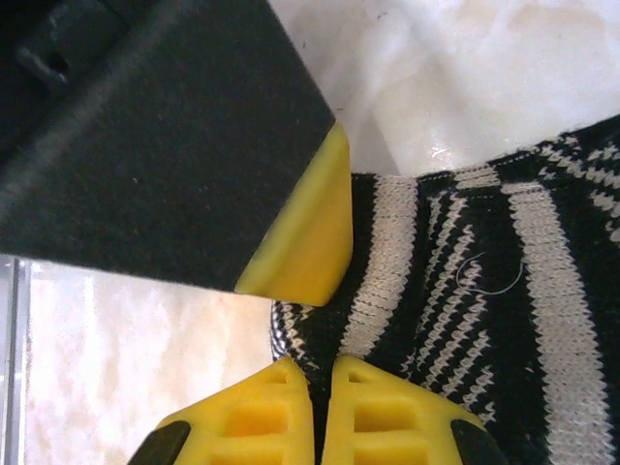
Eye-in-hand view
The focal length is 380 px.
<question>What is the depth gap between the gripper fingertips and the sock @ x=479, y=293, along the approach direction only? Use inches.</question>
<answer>About 0.4 in</answer>
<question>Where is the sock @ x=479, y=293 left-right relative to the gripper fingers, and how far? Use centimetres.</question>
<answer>Right 4.1 cm</answer>
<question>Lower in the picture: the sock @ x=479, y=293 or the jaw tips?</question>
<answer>The jaw tips</answer>
